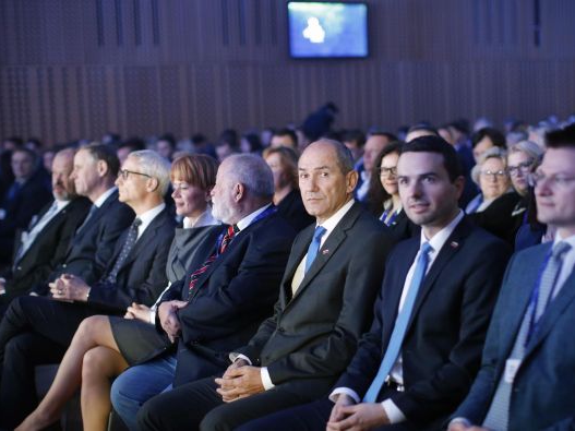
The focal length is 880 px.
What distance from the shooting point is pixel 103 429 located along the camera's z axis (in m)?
4.22

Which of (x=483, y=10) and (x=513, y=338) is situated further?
(x=483, y=10)

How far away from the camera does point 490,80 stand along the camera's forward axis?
57.2 feet

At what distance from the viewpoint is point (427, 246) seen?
115 inches

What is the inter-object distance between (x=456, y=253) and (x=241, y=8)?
1293 centimetres

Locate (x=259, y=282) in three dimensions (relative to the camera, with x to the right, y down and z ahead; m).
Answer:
(-0.13, 0.30, 3.93)

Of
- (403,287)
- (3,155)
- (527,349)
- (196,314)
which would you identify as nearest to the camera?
(527,349)

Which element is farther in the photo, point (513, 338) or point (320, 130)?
point (320, 130)

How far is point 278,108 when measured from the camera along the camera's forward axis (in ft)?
52.0

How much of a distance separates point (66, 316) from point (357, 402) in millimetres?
2437

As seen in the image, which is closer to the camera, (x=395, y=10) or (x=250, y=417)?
(x=250, y=417)

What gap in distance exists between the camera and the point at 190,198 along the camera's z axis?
4617 millimetres

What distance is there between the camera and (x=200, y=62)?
15.1 m

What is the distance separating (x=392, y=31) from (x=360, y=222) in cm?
1351

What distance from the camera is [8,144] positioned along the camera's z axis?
1200 cm

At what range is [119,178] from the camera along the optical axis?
5.12m

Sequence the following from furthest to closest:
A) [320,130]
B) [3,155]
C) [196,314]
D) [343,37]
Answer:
[343,37] → [320,130] → [3,155] → [196,314]

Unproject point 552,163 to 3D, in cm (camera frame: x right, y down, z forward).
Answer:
(74, -15, 242)

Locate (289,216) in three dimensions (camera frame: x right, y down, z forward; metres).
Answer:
(0.01, 0.01, 5.34)

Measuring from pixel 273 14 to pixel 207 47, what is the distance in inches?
50.6

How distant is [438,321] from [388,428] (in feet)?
1.23

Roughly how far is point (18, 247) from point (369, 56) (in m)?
10.8

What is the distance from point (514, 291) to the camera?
254 centimetres
